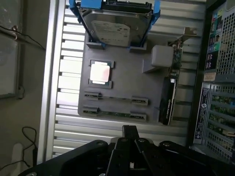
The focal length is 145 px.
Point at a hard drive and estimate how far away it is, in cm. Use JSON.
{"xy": [112, 27], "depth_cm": 23.1}
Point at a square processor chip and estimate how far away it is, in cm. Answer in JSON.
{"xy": [100, 72], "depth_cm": 32.6}
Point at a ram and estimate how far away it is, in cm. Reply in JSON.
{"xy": [114, 113], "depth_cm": 34.5}
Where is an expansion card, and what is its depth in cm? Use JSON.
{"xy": [169, 91], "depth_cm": 26.5}
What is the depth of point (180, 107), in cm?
34.7
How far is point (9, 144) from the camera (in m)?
1.248
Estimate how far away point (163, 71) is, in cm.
33.6
